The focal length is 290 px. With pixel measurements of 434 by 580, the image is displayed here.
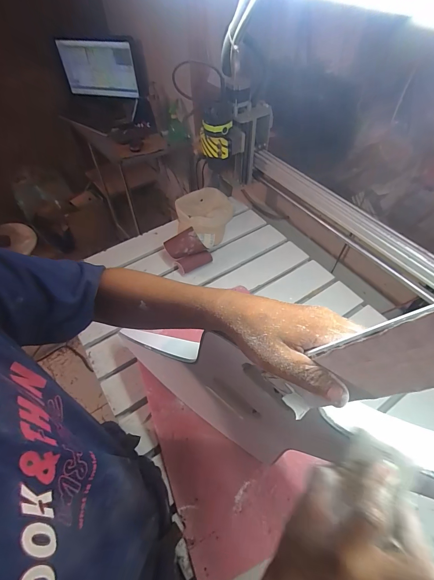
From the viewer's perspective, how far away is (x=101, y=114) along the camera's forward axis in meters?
1.611

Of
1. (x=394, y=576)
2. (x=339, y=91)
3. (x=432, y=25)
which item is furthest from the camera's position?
(x=339, y=91)

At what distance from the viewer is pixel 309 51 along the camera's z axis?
884mm

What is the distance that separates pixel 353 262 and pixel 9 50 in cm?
185.2

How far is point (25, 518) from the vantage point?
0.710 feet

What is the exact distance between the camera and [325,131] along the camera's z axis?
126.6 cm

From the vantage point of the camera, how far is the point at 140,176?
181.7 centimetres

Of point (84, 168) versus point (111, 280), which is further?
point (84, 168)

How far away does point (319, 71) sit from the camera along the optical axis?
97.0 centimetres

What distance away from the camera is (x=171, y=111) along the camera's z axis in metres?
1.304

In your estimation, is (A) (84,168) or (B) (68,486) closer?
(B) (68,486)

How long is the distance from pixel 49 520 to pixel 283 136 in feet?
4.963

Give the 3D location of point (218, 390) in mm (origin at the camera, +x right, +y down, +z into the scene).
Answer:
(2, 152, 446)

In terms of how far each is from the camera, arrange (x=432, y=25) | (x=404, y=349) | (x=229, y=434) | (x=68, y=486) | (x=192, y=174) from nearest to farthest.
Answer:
(x=404, y=349), (x=68, y=486), (x=229, y=434), (x=432, y=25), (x=192, y=174)

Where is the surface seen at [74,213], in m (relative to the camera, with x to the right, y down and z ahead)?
(-0.862, -0.462, 1.774)

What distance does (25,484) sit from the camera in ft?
0.747

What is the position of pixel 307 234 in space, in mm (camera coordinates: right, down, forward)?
(347, -212, 1125)

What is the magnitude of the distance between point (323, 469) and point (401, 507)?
0.214 ft

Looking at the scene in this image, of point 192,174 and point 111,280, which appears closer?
point 111,280

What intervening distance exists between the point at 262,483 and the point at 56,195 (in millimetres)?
1838

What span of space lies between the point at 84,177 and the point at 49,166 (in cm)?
18.5

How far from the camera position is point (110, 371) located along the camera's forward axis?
703 mm

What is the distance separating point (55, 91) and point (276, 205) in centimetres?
136.5
